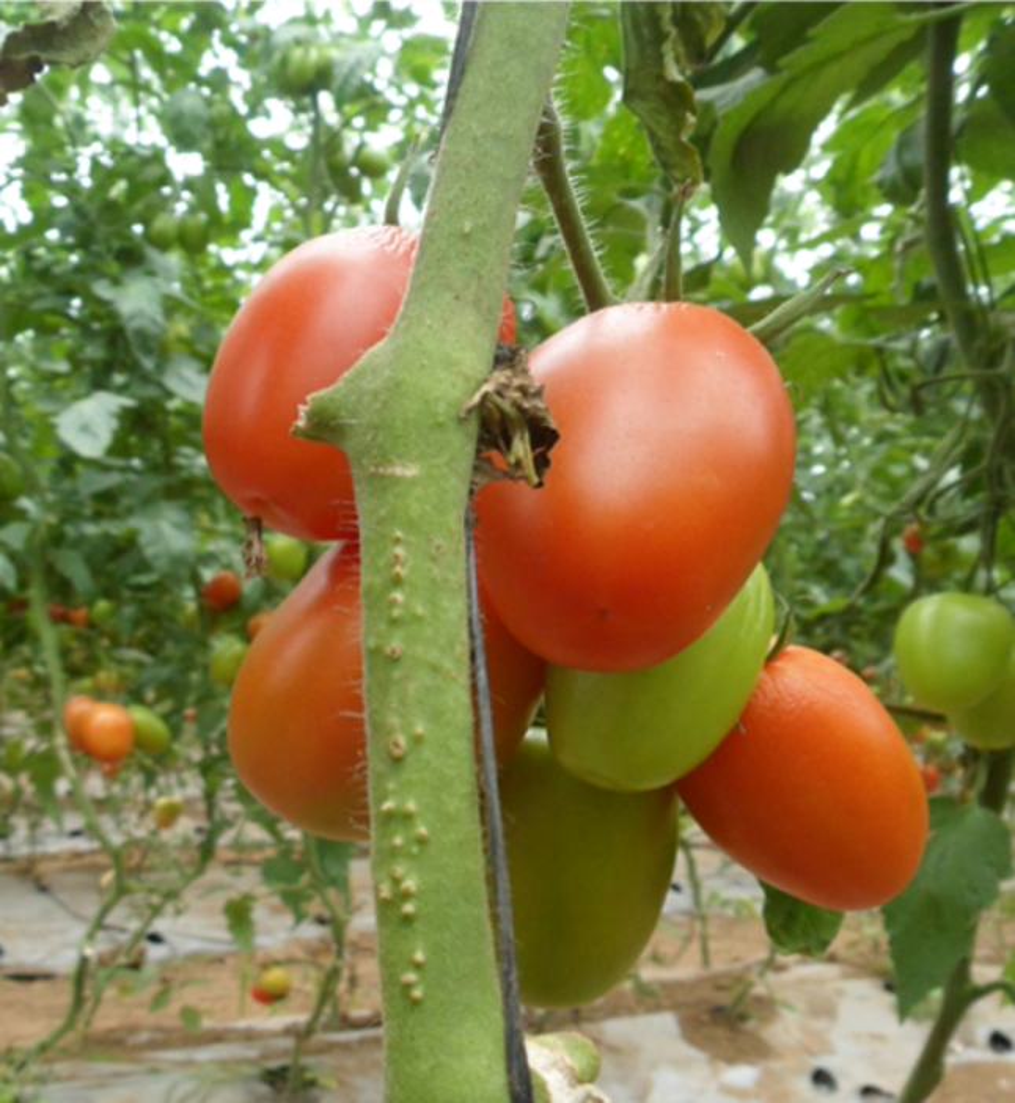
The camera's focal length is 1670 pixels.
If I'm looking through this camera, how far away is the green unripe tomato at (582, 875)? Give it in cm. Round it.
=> 34cm
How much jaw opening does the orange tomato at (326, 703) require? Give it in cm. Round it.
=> 6cm
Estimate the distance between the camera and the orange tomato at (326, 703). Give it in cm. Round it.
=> 31cm
